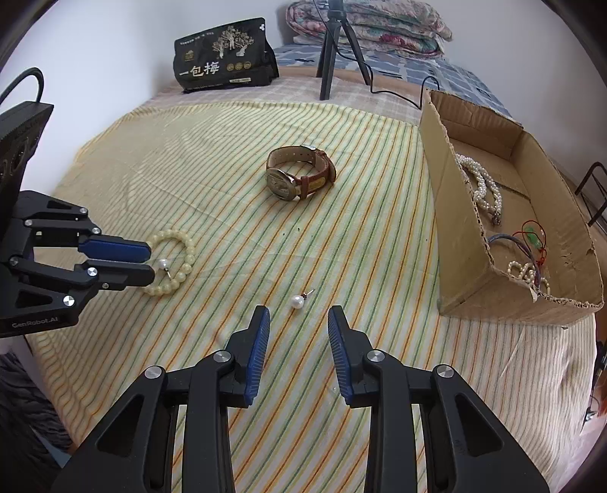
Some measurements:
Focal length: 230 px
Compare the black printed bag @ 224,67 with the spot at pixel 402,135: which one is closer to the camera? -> The spot at pixel 402,135
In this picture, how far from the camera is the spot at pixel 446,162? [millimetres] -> ~141 mm
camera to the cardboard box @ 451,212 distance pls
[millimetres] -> ~131 mm
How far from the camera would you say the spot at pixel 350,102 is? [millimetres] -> ~295 mm
